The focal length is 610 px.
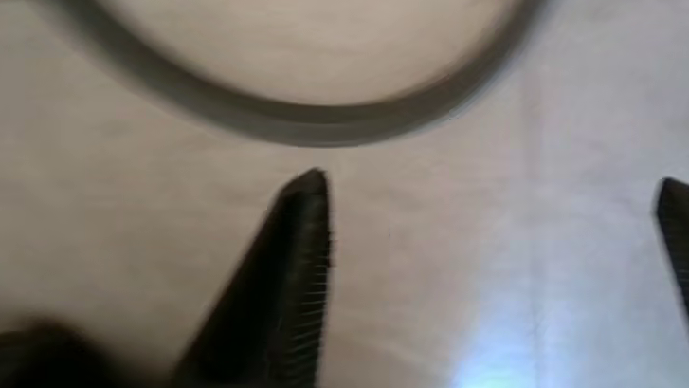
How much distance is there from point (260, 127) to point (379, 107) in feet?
0.233

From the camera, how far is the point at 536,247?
0.387m

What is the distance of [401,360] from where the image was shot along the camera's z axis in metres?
0.502

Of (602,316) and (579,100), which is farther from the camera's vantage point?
(602,316)

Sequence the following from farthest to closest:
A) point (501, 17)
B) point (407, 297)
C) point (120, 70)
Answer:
point (407, 297) > point (120, 70) > point (501, 17)

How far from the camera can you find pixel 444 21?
0.298 m

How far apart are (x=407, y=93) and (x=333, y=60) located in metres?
0.042

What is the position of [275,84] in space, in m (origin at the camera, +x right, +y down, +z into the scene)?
(-0.037, -0.060, 0.347)

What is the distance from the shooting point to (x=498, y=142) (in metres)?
0.338

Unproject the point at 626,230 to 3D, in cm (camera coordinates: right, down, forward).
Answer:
(17.9, 2.3, 36.3)

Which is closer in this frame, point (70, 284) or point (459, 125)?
point (459, 125)

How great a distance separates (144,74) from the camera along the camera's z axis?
1.163ft

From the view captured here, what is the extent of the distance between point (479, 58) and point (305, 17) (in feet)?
0.294

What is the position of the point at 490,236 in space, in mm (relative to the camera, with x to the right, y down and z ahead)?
(95, 28, 389)

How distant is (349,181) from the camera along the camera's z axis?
1.253 ft

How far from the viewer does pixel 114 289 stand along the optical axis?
508mm

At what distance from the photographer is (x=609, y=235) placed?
0.368m

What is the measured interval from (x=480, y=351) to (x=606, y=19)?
0.948 ft

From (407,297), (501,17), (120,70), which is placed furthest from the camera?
(407,297)

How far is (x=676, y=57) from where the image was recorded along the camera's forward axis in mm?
281

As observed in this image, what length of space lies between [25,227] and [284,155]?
21.8 centimetres

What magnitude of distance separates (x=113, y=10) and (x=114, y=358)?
1.164 ft
